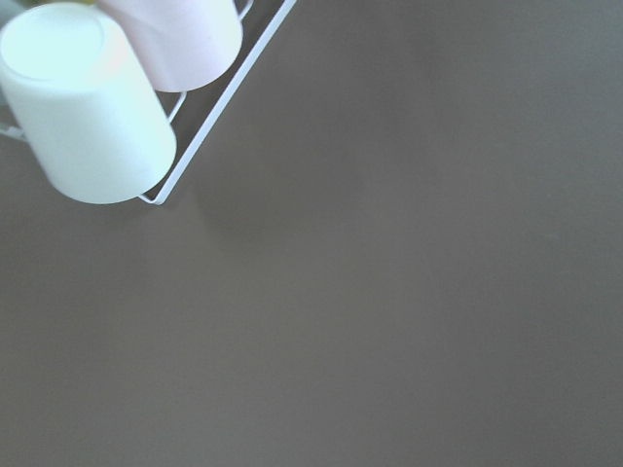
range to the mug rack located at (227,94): 36 cm.
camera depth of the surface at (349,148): 35 cm.
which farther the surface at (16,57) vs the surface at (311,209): The surface at (311,209).
